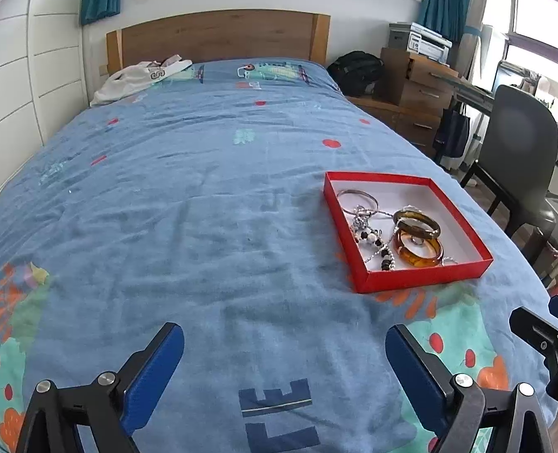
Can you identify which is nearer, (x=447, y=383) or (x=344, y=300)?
(x=447, y=383)

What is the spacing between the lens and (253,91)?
96.3 centimetres

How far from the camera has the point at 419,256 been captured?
306 mm

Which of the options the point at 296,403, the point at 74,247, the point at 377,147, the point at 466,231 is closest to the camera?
the point at 296,403

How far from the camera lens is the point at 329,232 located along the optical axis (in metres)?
0.32

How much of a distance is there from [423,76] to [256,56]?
1126mm

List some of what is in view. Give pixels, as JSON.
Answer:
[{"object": "silver bangle", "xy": [358, 198]}]

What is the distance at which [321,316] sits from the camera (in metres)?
0.23

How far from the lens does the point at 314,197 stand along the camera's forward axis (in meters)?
0.38

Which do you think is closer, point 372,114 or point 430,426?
point 430,426

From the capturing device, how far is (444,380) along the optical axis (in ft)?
0.19

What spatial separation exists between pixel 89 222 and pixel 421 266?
487 mm

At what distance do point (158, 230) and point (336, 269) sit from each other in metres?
0.23

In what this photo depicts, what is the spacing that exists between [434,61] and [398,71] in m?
0.29

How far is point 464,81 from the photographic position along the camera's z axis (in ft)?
3.29

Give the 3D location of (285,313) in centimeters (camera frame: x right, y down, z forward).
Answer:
(0.6, 8.3, 23.5)

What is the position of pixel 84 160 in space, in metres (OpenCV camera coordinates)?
(-0.488, -0.183, 0.491)

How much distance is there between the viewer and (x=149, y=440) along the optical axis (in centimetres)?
13.3
